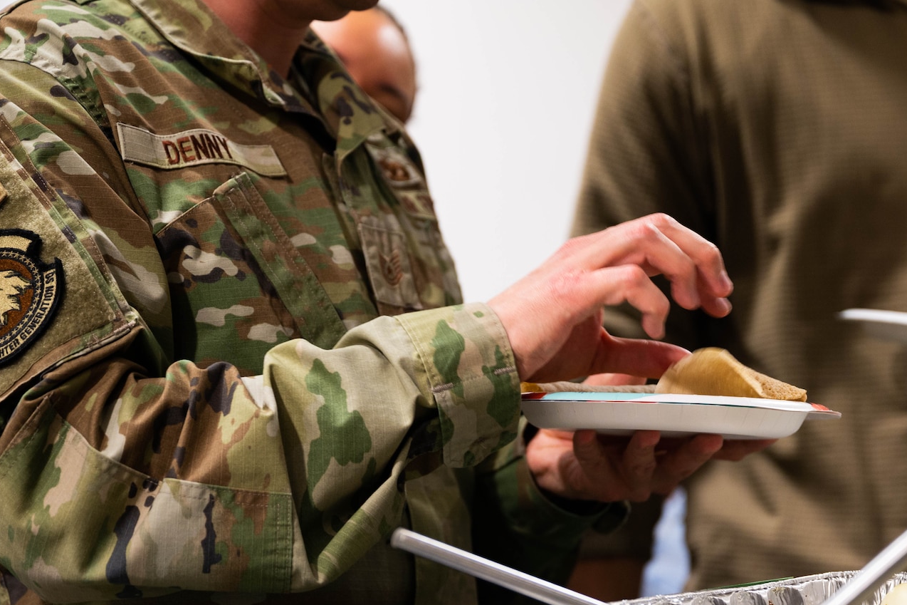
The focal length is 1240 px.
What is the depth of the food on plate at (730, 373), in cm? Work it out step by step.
Opposite edges: (657, 383), (805, 392)
True size: about 14.0 cm
Apparent size = sqrt((805 - 657)^2 + (392 - 383)^2) = 148 px
Distance = focal length * true size / apparent size = 1240 * 14.0 / 148 = 117.3 cm
